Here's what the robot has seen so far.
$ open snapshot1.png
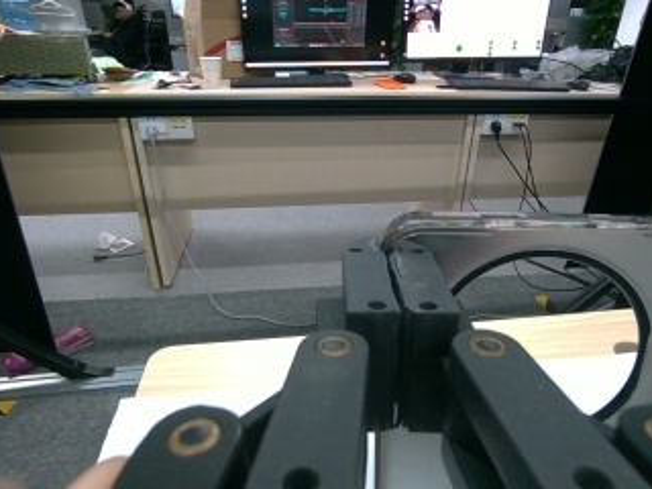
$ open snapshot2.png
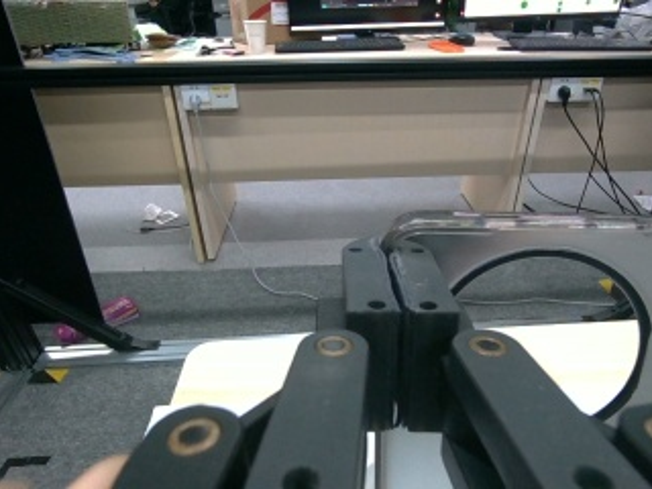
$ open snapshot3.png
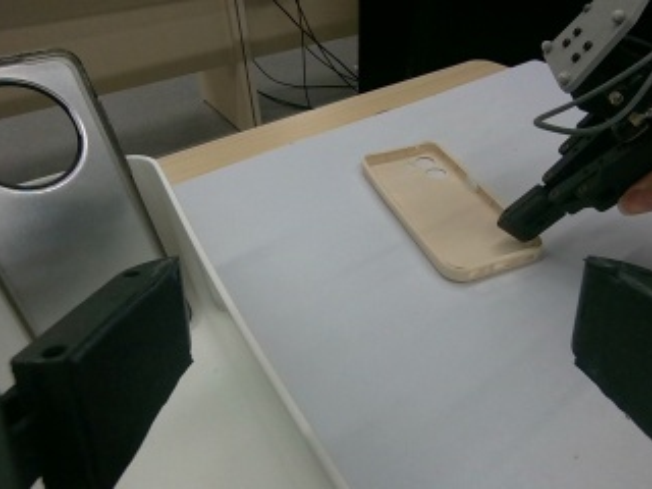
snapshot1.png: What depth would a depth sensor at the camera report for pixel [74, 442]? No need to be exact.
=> 4 ft
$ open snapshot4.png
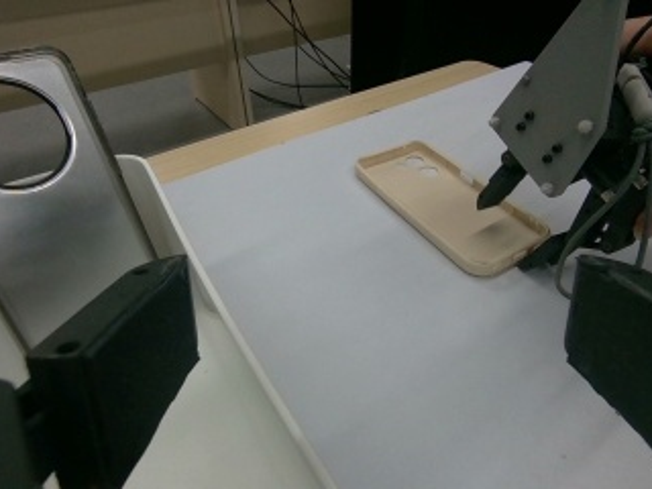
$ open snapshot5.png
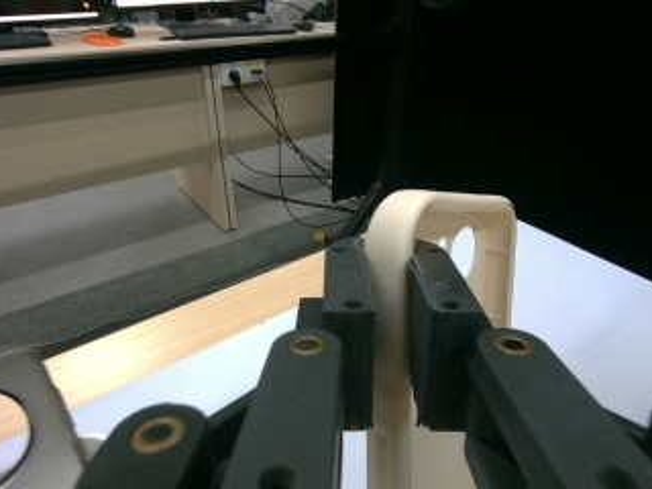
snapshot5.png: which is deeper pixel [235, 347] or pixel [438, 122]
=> Pixel [438, 122]
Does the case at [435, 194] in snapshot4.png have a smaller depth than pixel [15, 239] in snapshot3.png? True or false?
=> False
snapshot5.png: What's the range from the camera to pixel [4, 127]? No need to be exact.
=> 4 ft
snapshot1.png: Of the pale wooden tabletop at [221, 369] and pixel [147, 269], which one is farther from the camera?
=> Pixel [147, 269]
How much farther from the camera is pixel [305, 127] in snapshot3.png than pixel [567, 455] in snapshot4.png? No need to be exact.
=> 1 ft
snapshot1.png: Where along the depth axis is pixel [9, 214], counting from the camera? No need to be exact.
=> 4 ft
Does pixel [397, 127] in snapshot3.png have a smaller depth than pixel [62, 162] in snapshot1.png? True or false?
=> True
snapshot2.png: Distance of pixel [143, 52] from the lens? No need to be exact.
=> 5 ft
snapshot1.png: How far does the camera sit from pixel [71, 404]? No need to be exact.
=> 4 ft
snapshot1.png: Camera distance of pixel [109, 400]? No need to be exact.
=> 4 ft
